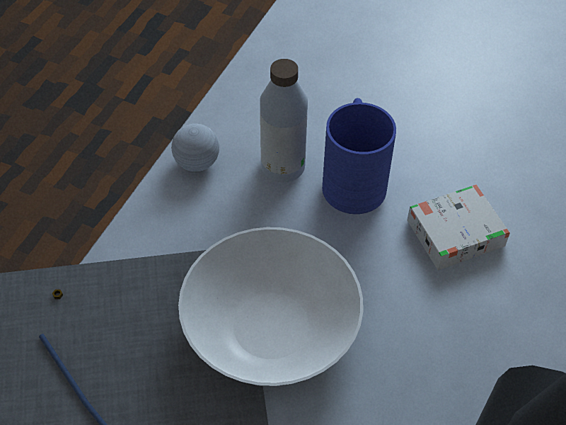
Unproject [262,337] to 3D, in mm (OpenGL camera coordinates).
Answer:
(-21, -131, -947)

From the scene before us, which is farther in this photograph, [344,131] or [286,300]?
[344,131]

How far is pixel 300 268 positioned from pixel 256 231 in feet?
0.207

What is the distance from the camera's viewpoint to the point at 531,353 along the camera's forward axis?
944mm

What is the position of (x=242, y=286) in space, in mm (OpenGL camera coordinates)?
(-44, -80, -979)

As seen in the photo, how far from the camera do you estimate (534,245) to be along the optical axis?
1028 millimetres

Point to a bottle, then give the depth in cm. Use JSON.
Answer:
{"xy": [283, 123], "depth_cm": 99.9}

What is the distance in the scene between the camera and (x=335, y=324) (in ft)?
3.089

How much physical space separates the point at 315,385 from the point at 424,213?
0.237 metres

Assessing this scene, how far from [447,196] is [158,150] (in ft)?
4.653

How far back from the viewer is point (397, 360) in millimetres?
939

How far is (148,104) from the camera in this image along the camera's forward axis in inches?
96.44

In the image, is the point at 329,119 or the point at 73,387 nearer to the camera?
the point at 73,387

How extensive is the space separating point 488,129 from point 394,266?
9.68 inches

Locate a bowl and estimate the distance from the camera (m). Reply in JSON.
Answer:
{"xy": [270, 306], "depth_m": 0.970}

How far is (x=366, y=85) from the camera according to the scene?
1.181 metres

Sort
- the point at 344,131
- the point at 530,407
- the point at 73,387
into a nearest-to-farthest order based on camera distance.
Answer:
the point at 530,407, the point at 73,387, the point at 344,131

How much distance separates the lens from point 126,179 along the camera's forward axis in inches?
90.18

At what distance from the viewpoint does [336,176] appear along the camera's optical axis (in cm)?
101.3
